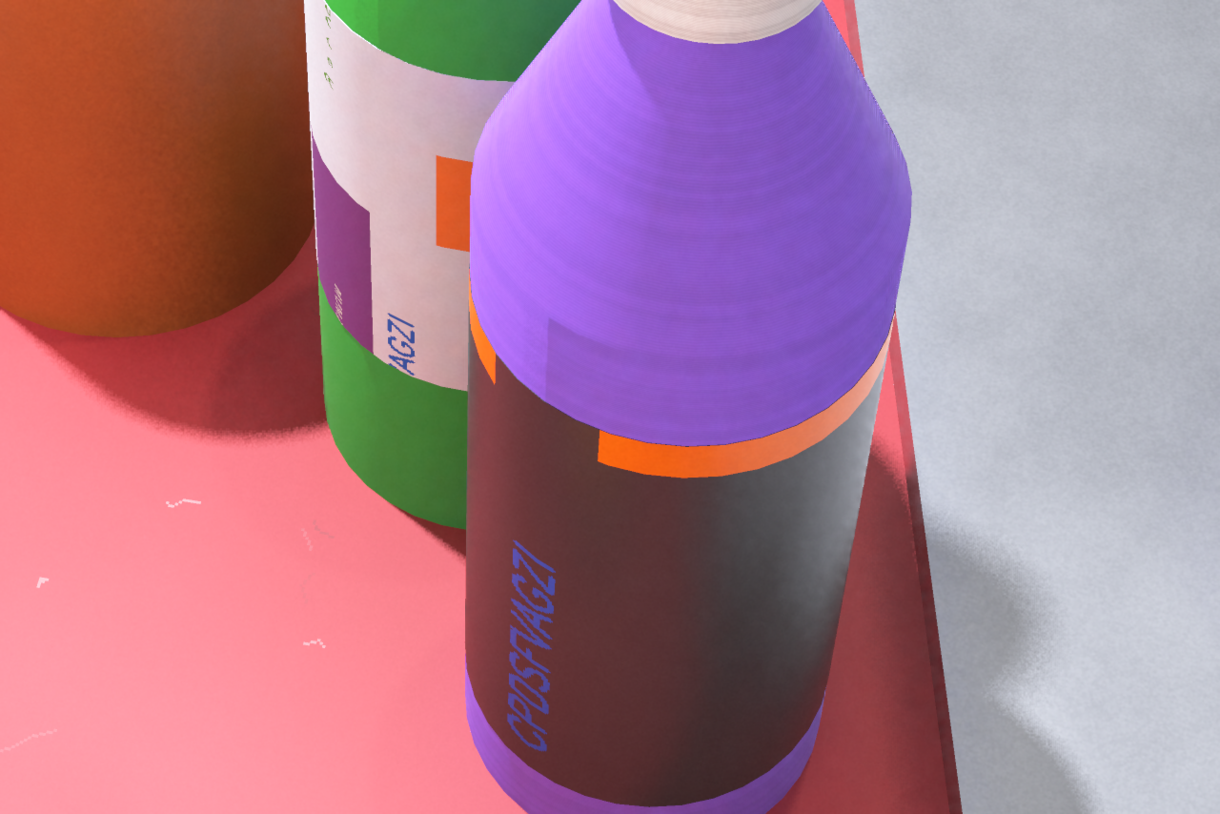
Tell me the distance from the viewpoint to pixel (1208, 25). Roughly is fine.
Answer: Estimated at 62 centimetres.
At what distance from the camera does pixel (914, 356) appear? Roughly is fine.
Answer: Roughly 57 centimetres from the viewpoint.
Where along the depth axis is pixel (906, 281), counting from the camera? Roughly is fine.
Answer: 58 centimetres.
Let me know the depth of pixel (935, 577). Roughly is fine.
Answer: It's roughly 55 centimetres from the lens.
